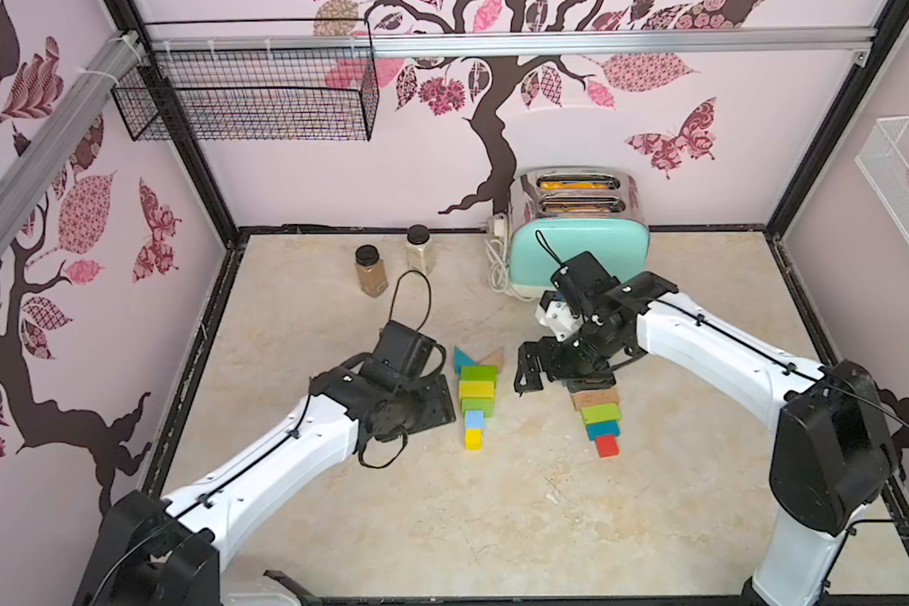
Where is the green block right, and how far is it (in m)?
(590, 413), 0.960 m
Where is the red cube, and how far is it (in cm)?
(607, 446), 92.7 cm
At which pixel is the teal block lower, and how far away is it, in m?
(596, 430), 0.943 m
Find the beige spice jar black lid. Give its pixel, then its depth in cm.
(420, 244), 109.6 cm
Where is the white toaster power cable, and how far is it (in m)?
(499, 272), 1.081 m
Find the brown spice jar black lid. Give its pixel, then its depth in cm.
(374, 283), 109.6 cm
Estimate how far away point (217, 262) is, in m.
1.243
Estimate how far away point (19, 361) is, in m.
0.719
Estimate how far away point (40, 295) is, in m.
0.743
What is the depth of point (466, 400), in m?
0.975
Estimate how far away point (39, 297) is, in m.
0.741
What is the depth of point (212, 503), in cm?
45.3
